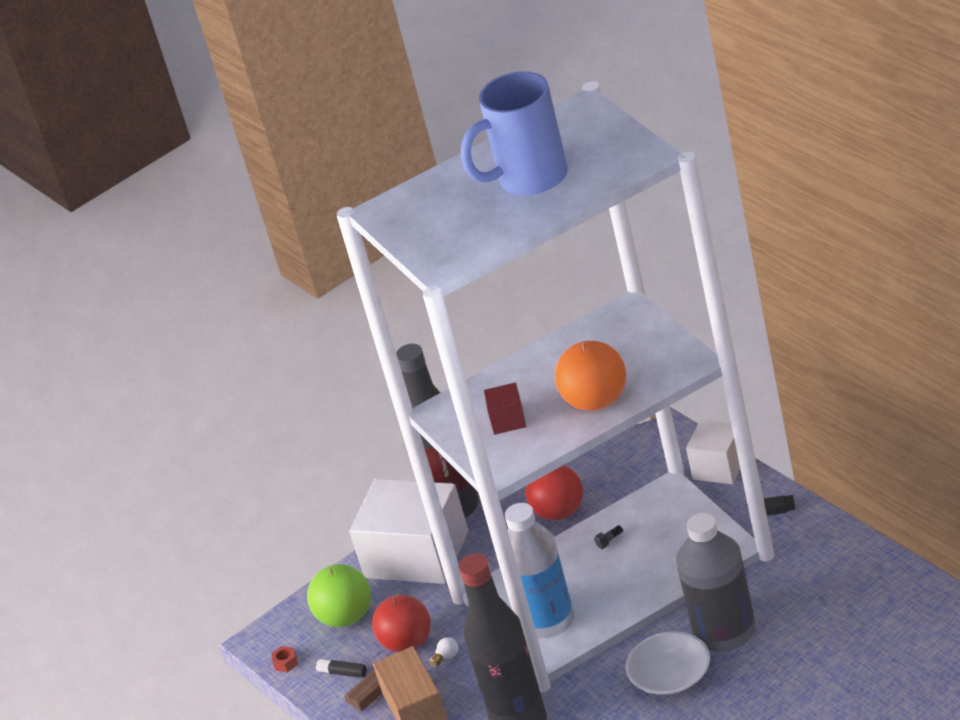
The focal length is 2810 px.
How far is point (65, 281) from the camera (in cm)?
514.7
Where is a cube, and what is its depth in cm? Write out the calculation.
Pixel: (713, 453)
Opposite edges: (710, 481), (717, 422)
Size in pixels = sqrt((717 - 710)^2 + (481 - 422)^2) = 59 px
Real size: about 6.8 cm
Distance from the camera = focal length * real size / size in pixels = 2810 * 6.8 / 59 = 323.9 cm
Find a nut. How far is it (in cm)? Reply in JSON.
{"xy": [282, 655], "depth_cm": 311.0}
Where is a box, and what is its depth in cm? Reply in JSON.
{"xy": [404, 532], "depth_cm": 312.1}
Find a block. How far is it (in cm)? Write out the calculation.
Pixel: (409, 687)
Opposite edges: (387, 702), (432, 680)
Size in pixels = sqrt((432 - 387)^2 + (702 - 680)^2) = 50 px
Real size: about 5.3 cm
Distance from the camera = focal length * real size / size in pixels = 2810 * 5.3 / 50 = 297.9 cm
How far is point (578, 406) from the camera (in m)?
2.88
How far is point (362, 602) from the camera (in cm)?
310.4
